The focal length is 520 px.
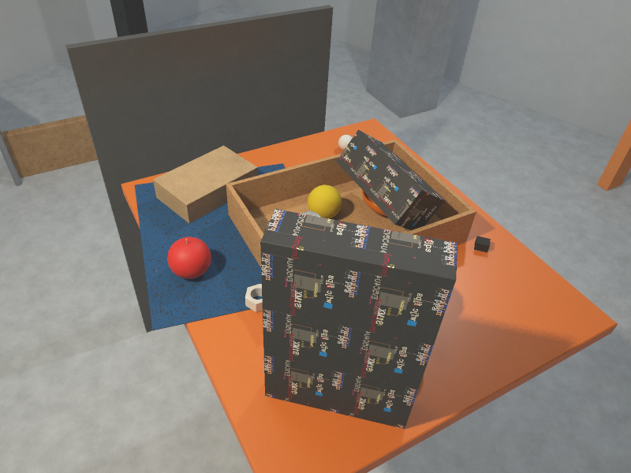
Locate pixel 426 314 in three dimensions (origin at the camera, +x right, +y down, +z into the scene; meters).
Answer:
(0.117, 0.083, 0.553)

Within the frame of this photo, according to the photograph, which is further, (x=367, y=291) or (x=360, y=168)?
(x=360, y=168)

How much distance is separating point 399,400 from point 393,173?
1.340ft

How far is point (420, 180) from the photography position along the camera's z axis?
947mm

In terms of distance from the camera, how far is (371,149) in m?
0.971

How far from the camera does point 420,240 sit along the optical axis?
548mm

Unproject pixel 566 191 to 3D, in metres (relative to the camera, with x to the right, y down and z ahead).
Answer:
(1.187, -0.210, 2.477)

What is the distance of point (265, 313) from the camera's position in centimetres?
61.4

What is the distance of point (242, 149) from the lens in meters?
1.494

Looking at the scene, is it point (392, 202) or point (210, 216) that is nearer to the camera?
point (392, 202)

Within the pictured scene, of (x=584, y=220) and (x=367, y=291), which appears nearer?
(x=367, y=291)

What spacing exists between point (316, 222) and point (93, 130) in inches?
35.14

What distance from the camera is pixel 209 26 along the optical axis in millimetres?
1225

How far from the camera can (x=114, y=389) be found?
5.302 ft

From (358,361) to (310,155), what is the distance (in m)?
0.647

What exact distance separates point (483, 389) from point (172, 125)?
97.7 centimetres

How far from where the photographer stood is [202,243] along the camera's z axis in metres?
0.877
